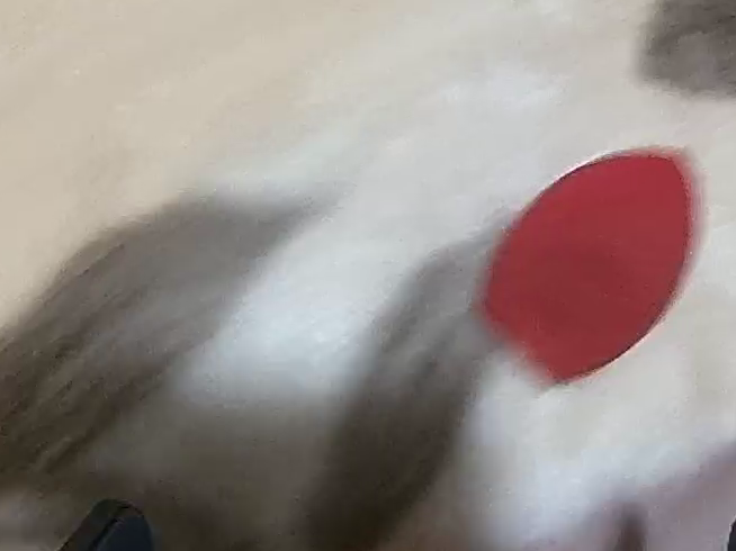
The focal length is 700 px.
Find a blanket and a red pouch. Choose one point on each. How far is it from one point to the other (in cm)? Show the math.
Blanket: at (111, 70), depth ~ 15.2 cm
Red pouch: at (590, 265), depth ~ 13.9 cm
Difference in the image plane ~ 12.5 cm
Depth difference = 15.2 - 13.9 = 1.3 cm
Distance = sqrt(difference in the image plane**2 + depth difference**2) = sqrt(12.5**2 + 1.3**2) = 12.6 cm
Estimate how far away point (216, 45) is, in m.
0.157
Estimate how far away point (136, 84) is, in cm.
15.1
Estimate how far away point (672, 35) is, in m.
0.196
